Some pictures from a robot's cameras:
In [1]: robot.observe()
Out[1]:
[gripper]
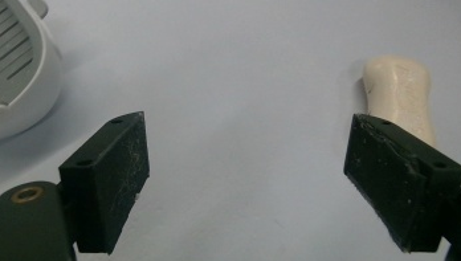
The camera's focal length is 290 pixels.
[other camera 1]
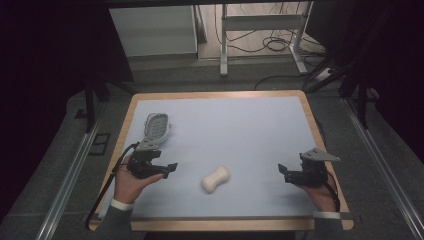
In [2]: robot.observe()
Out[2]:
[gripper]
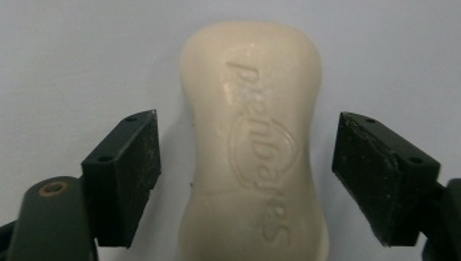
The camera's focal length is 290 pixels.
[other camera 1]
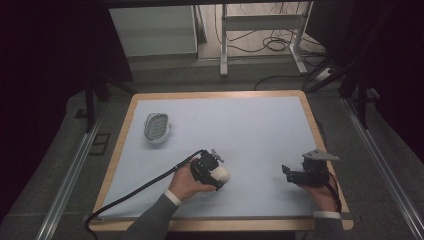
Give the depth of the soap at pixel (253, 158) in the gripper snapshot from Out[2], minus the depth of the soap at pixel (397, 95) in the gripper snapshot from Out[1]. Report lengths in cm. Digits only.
-11.5
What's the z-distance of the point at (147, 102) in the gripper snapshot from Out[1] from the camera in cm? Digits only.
21.6
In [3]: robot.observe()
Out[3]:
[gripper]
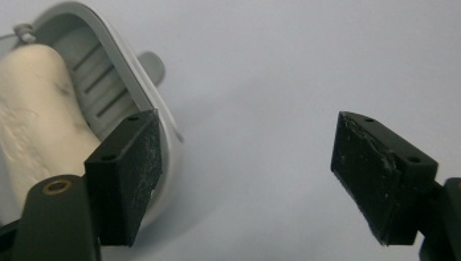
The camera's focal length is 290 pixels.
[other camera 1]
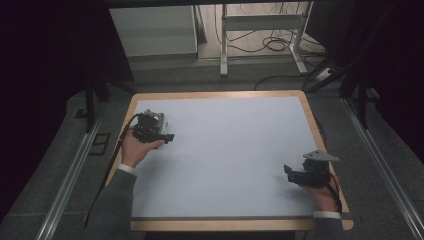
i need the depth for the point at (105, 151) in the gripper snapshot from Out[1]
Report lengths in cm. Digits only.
7.7
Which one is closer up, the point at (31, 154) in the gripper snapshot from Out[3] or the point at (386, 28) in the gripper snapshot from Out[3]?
point at (31, 154) in the gripper snapshot from Out[3]
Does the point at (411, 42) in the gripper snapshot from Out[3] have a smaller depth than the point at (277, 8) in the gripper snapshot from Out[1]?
Yes.
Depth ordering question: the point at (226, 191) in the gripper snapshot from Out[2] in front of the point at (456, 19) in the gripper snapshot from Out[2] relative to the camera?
Yes.
